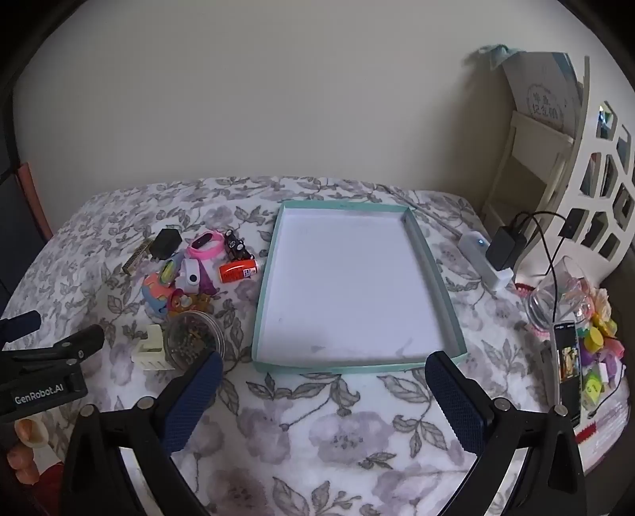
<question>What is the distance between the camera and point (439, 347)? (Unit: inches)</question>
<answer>10.1 inches.</answer>
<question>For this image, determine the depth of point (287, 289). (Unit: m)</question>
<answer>0.309 metres.</answer>
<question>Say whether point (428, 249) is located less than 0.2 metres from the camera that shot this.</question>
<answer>No.</answer>
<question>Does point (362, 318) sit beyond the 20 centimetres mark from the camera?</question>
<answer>Yes.</answer>
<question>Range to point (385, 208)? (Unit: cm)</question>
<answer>41.1 centimetres.</answer>
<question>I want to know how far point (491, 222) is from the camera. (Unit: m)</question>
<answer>0.501 metres.</answer>
